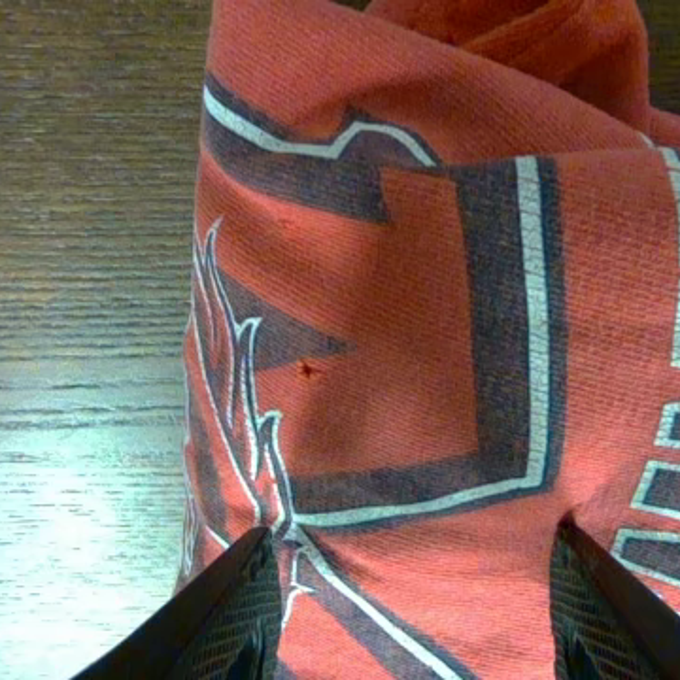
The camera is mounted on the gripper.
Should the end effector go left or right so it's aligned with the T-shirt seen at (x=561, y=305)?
Right

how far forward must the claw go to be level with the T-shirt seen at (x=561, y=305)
0.9 cm

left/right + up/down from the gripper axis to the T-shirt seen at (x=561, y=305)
2.1 cm right / 3.9 cm up

